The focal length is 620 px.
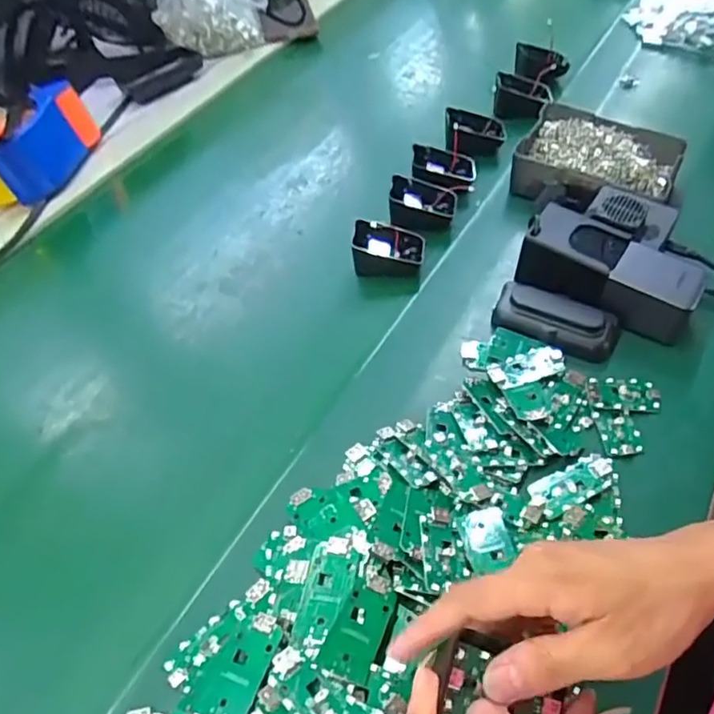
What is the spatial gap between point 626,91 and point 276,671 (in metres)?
0.805

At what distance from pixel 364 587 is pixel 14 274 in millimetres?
572

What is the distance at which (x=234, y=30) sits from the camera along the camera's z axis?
0.929m

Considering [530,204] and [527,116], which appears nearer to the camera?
[530,204]

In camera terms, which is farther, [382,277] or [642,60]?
[642,60]

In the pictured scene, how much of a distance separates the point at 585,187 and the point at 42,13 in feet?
2.473

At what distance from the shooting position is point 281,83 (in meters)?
0.921

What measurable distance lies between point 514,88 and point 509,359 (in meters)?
0.413

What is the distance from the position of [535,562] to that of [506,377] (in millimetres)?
243

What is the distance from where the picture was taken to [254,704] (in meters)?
0.343

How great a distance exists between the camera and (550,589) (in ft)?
0.844

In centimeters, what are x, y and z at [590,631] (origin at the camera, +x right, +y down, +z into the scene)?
(10.5, 12.3, 24.8)

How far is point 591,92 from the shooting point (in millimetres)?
844

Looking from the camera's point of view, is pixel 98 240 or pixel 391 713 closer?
pixel 391 713

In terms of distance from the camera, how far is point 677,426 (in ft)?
1.510

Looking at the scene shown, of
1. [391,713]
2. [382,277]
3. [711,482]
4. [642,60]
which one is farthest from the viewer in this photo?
[642,60]

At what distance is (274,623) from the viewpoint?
36.5 centimetres

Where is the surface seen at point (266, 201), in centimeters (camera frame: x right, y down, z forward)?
(-8.8, -16.1, 71.7)

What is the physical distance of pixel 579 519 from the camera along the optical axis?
1.346 ft

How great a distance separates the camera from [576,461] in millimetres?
443

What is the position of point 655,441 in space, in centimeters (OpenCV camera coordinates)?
(23.9, 6.9, 45.3)

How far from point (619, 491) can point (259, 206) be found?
1.589 ft

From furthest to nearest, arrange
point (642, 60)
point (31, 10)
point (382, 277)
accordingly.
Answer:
point (31, 10), point (642, 60), point (382, 277)
